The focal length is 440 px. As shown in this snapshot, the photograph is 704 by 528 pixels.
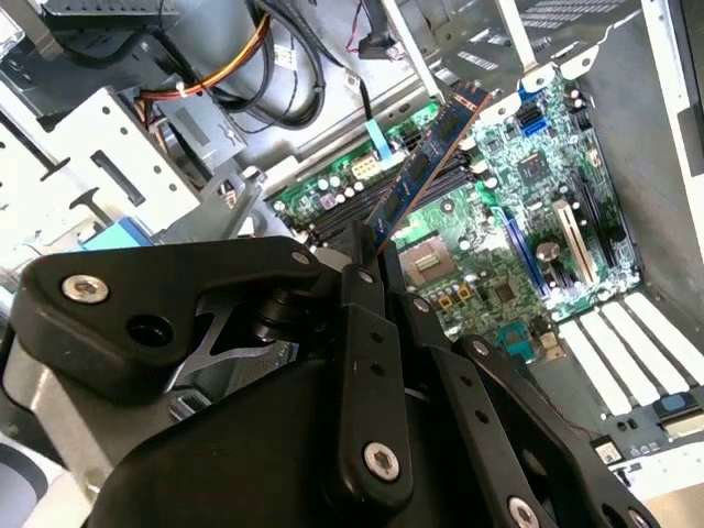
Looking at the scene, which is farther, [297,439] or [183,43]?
[183,43]

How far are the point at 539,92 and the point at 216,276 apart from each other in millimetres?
303

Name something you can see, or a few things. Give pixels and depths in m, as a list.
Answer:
- stick (426,163): 0.142 m

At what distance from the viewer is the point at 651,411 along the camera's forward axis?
310 mm

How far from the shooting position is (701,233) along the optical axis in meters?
0.200

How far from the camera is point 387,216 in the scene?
15.3 centimetres

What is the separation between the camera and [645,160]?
27.4cm

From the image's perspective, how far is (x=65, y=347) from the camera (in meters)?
0.063

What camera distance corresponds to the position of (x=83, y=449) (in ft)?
0.200

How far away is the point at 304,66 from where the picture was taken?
0.313 meters

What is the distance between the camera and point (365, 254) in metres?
0.138

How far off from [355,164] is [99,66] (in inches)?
6.98

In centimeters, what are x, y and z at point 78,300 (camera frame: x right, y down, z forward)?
(-4.2, 0.6, 6.6)

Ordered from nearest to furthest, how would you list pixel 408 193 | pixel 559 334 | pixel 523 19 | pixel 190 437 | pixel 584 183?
pixel 190 437
pixel 408 193
pixel 523 19
pixel 584 183
pixel 559 334

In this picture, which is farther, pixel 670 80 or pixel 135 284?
pixel 670 80

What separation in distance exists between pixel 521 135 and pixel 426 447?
0.304 m

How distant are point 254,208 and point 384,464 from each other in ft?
1.083

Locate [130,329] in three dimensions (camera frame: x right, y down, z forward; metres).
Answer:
(-0.035, 0.010, 0.068)
